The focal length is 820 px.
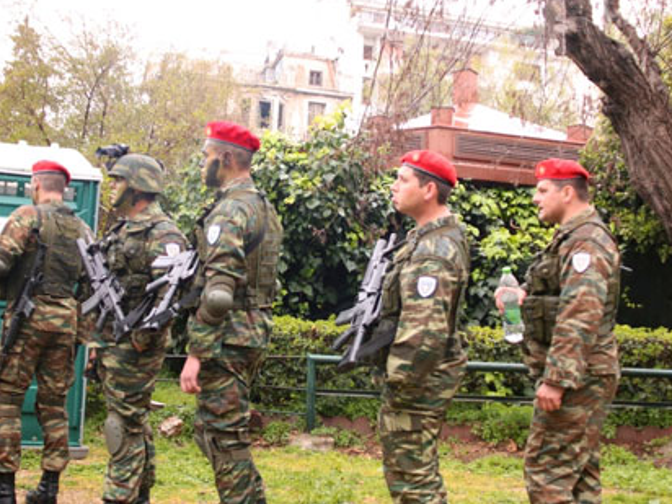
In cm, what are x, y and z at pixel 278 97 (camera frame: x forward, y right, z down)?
(5678, -404, -1079)

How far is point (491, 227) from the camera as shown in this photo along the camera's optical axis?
10.6 meters

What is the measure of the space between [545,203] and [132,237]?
2470 millimetres

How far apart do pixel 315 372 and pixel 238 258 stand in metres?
4.34

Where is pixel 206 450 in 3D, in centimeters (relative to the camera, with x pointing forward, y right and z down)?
(434, -69, 105)

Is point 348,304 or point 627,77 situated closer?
point 627,77

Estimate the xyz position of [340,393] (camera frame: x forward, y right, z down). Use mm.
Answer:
(8072, 37, 1387)

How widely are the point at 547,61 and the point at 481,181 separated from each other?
4.54 m

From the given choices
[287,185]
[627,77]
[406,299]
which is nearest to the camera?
[406,299]

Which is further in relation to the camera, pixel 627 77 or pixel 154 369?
pixel 627 77

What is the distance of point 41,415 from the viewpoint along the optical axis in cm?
549

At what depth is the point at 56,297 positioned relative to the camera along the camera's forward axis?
5569 mm

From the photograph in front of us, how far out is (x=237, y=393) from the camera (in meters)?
4.30

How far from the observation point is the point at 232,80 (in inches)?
1141

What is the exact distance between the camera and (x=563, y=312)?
4.13 metres

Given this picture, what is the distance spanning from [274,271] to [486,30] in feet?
11.0

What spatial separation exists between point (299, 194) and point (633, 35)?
4.09 meters

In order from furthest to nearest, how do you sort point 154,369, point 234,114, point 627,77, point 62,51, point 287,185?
point 234,114 → point 62,51 → point 287,185 → point 627,77 → point 154,369

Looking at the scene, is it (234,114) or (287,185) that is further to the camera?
(234,114)

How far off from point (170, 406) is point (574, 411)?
511 centimetres

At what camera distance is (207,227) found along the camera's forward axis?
4.28 m

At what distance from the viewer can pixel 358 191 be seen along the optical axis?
9.92 metres

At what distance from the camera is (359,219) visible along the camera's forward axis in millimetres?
9996
